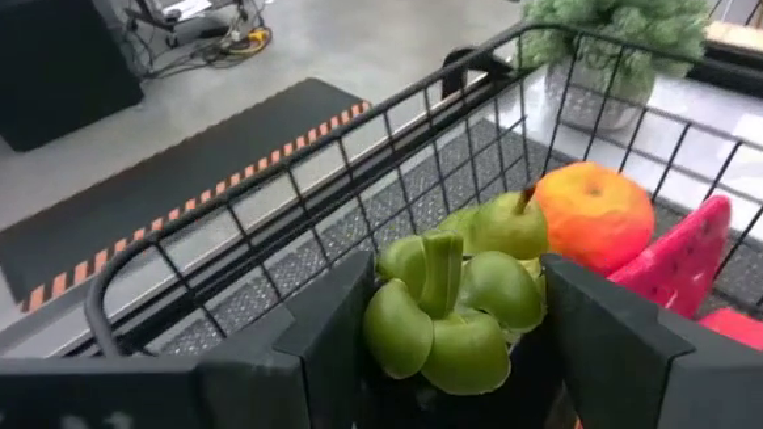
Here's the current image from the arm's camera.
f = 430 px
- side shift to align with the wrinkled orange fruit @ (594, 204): 0.09 metres to the right
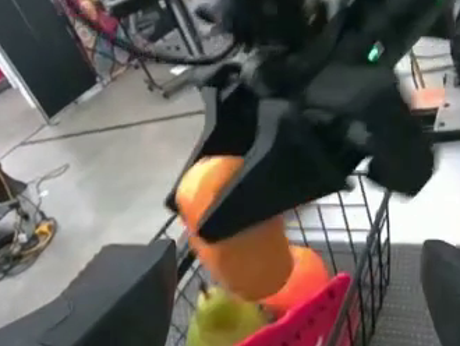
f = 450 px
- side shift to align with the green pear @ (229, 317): 0.04 metres to the left
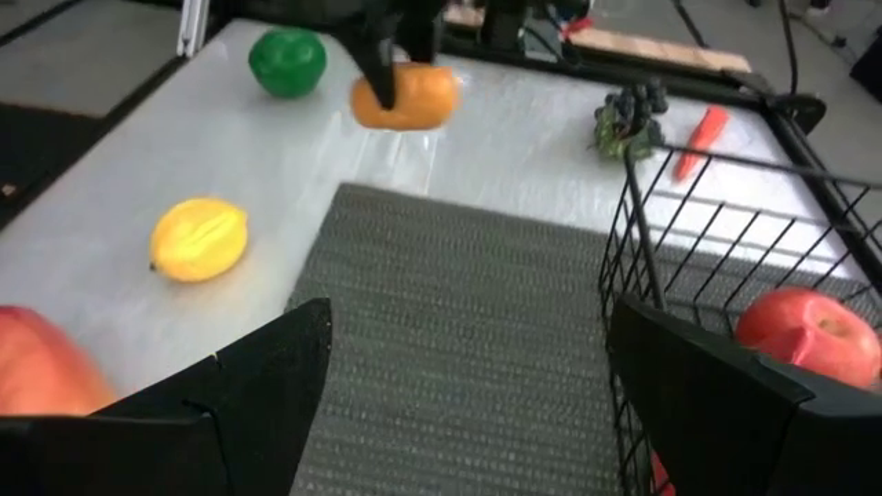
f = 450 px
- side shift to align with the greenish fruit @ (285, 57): 0.16 metres to the left
